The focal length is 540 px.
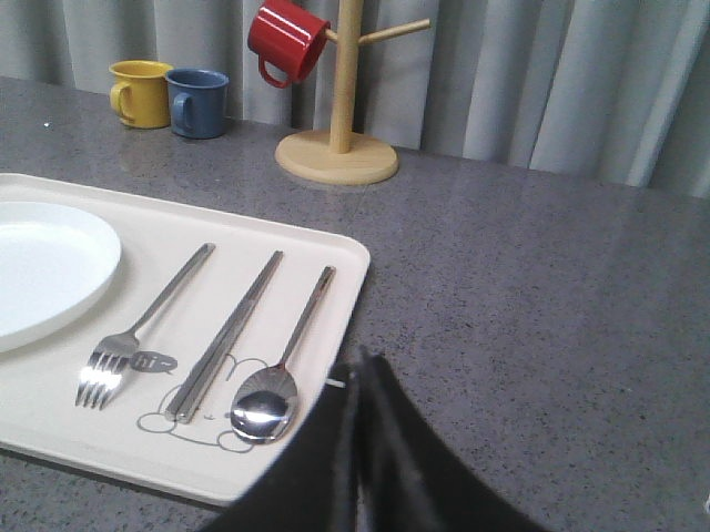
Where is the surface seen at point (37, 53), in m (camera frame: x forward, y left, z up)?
(0.803, 0.458, 0.291)

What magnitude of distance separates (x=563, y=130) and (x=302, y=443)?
0.67 meters

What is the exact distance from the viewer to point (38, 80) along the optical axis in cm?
81.5

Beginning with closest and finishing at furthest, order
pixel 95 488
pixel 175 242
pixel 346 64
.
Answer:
pixel 95 488 → pixel 175 242 → pixel 346 64

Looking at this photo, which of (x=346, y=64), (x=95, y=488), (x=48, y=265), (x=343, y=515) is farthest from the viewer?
(x=346, y=64)

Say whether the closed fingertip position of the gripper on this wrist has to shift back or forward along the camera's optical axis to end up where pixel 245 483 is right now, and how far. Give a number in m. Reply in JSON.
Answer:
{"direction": "forward", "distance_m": 0.168}

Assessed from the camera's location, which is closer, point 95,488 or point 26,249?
point 95,488

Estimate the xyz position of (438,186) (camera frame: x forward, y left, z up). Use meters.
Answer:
(0.632, -0.101, 0.077)

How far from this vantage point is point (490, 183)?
657 millimetres

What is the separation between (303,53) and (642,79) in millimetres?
392

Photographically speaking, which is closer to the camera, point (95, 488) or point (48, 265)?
point (95, 488)

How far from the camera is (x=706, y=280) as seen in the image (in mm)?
508

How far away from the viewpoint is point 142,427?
30.7 cm

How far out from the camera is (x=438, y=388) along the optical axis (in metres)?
0.36

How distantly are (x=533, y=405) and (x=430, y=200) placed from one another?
29.5 cm

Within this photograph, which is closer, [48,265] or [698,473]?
[698,473]

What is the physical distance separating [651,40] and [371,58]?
1.047 feet

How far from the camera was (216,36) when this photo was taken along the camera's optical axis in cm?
72.6

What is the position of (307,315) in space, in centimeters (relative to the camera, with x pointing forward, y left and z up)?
(39.9, 3.2, -4.5)

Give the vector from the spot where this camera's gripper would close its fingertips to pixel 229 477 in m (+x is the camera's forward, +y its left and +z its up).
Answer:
(0.170, 0.067, -0.085)

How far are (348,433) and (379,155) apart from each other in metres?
0.60

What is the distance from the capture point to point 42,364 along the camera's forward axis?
0.34m

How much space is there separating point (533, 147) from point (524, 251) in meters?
0.23

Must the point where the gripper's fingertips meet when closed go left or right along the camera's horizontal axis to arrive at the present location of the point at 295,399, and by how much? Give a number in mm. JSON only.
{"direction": "left", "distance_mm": 36}

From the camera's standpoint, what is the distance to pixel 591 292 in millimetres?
473

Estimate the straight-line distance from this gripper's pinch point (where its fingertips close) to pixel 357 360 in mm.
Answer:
260

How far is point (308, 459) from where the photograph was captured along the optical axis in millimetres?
77
